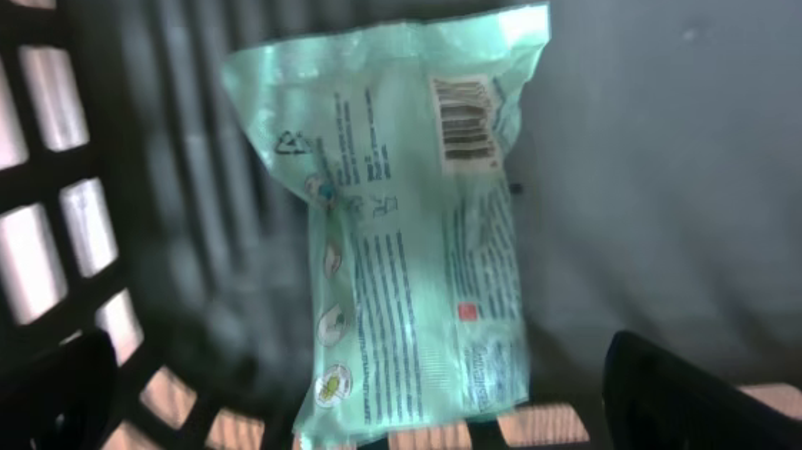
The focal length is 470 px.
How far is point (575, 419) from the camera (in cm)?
14.8
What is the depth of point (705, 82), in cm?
14.3
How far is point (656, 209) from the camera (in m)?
0.155
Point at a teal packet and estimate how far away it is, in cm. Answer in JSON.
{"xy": [380, 119], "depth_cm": 12.2}
